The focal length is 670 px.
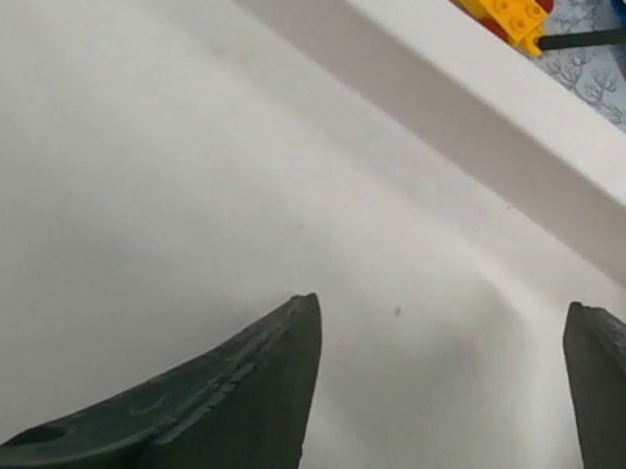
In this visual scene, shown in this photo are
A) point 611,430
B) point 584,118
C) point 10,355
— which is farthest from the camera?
point 10,355

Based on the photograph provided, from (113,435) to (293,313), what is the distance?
0.059 m

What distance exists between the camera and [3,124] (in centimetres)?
17.8

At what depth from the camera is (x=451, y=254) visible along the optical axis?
6.75 inches

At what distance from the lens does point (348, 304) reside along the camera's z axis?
168 millimetres

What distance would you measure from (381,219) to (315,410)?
50 millimetres

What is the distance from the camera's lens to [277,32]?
17.9cm

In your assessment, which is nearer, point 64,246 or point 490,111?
point 490,111

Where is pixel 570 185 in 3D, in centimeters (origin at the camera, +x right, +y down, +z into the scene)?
(5.9, -1.1, 14.6)

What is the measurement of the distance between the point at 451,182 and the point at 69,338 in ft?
0.323

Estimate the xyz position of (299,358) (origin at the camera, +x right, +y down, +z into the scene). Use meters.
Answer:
(-0.002, 0.025, 0.137)

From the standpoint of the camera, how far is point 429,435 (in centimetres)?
16.2

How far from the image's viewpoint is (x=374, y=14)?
148mm

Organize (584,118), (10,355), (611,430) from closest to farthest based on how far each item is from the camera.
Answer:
(611,430), (584,118), (10,355)

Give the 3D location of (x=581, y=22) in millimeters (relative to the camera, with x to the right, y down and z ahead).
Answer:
(191, -153, 454)

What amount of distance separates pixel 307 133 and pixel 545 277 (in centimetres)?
7.2

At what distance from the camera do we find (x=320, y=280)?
169 millimetres

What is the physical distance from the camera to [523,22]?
419mm

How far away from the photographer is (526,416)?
16.1 centimetres

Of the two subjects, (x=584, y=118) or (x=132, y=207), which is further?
(x=132, y=207)

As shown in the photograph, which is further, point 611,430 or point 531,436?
point 531,436

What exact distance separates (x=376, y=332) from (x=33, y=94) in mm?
102

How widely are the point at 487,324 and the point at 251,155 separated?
7.4cm
